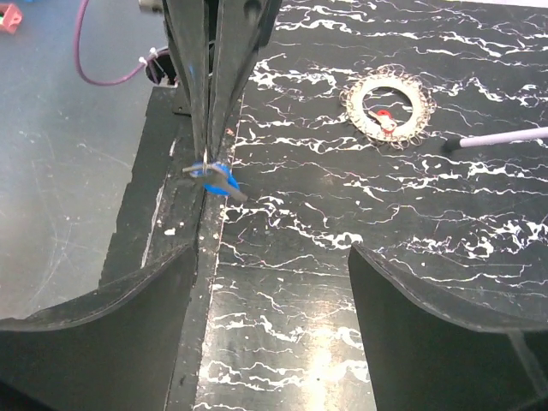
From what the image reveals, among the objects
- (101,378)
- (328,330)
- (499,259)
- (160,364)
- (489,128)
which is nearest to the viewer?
(101,378)

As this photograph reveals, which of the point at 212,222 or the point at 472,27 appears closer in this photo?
the point at 212,222

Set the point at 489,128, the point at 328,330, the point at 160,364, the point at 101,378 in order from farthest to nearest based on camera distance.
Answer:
the point at 489,128 > the point at 328,330 > the point at 160,364 > the point at 101,378

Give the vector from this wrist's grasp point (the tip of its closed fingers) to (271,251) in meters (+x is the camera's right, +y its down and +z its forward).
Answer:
(-0.003, 0.040, 0.324)

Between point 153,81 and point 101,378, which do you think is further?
point 153,81

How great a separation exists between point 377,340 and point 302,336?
0.34 metres

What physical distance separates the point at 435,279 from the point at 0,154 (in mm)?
686

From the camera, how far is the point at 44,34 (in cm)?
62.7

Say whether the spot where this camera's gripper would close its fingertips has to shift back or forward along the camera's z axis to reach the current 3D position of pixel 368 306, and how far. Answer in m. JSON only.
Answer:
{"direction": "back", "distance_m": 0.026}

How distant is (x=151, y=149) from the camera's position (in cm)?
53.4

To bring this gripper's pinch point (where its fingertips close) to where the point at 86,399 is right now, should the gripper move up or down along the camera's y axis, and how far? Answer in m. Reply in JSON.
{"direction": "down", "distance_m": 0.020}

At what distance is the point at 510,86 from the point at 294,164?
428 mm

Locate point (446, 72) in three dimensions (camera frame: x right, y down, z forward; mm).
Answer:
(314, -249, 607)

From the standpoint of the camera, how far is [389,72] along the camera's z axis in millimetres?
602

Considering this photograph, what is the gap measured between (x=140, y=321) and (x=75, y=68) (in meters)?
0.66

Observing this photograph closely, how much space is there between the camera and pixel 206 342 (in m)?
0.43

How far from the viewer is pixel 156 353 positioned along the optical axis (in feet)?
0.34

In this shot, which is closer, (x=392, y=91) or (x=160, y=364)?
(x=160, y=364)

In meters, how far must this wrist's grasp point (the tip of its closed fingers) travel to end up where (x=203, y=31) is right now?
0.10

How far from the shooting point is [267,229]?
48.6 cm

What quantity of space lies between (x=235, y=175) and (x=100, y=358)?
45.7cm

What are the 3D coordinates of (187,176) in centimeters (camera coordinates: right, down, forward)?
(-13.5, -5.0, 51.8)

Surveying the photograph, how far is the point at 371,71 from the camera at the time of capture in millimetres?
604

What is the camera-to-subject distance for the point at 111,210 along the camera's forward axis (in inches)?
19.40

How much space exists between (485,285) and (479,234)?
0.07m

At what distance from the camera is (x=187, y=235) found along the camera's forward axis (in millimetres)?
483

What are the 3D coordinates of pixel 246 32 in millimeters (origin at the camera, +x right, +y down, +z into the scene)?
(-13, -80, 152)
